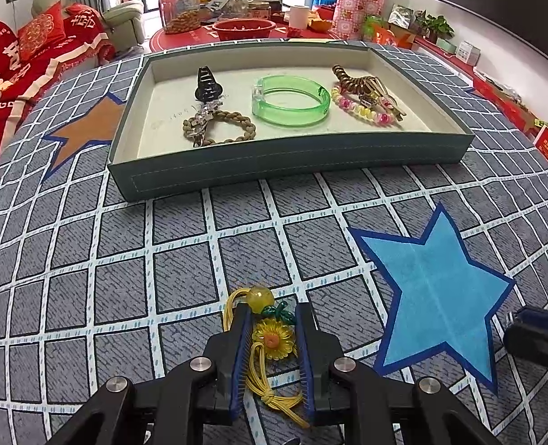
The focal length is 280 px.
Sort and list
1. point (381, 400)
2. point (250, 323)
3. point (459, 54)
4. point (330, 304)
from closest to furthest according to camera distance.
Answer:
point (381, 400) → point (250, 323) → point (330, 304) → point (459, 54)

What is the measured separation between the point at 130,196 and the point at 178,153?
49 mm

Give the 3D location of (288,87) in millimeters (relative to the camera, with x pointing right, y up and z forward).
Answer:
(14, 138, 260)

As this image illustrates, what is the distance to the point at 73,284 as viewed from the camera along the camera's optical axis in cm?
13.4

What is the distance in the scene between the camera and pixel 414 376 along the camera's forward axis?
0.368 ft

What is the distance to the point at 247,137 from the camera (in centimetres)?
19.8

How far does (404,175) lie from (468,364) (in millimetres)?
145

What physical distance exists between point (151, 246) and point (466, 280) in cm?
19.9

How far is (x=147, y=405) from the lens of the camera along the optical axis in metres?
0.061

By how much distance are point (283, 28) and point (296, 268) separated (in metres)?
1.070

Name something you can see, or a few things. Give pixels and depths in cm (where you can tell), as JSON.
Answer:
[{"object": "green bangle", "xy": [291, 100]}, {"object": "yellow sunflower charm", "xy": [271, 339], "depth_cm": 11.5}, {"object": "cluttered red table", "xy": [244, 18]}, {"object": "grey-green tray", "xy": [288, 164], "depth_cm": 18.1}]

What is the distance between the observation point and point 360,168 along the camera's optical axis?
0.660ft

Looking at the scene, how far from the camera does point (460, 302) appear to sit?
137mm

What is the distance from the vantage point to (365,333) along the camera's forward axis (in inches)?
4.99

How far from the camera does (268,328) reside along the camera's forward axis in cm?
11.9

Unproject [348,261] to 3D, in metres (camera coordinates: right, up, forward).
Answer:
(0.042, -0.022, 0.152)

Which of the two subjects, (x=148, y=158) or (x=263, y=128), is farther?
(x=263, y=128)

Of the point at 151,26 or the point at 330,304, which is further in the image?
the point at 151,26
